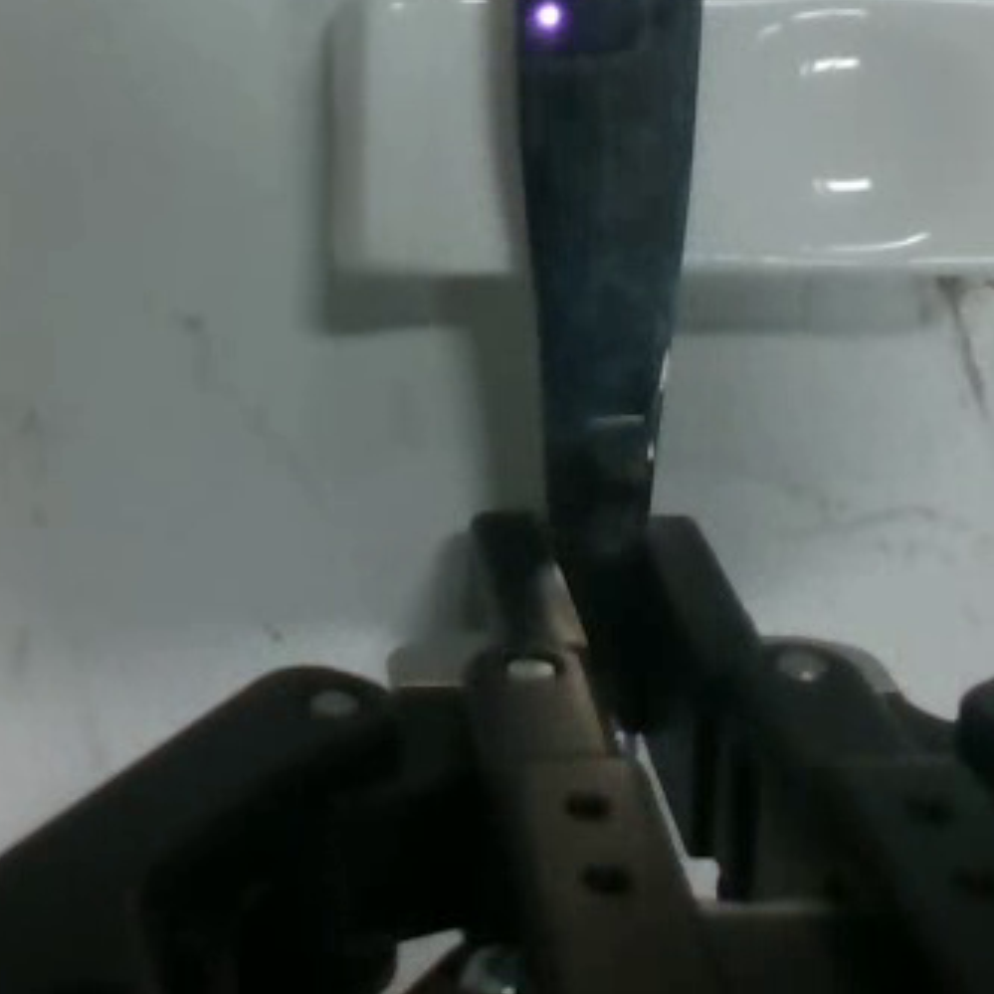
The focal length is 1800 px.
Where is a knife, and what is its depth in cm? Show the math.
Position in the image: (607, 7)
Opposite edges: (516, 88), (692, 97)
Span in the image = sqrt((692 - 516)**2 + (97 - 88)**2) = 176 px
Physical span ~ 1.8 cm
Depth = focal length * physical span / span in the image = 1800 * 1.8 / 176 = 18.4 cm
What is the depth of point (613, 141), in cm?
18.5
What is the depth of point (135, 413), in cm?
20.7
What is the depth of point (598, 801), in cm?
11.5
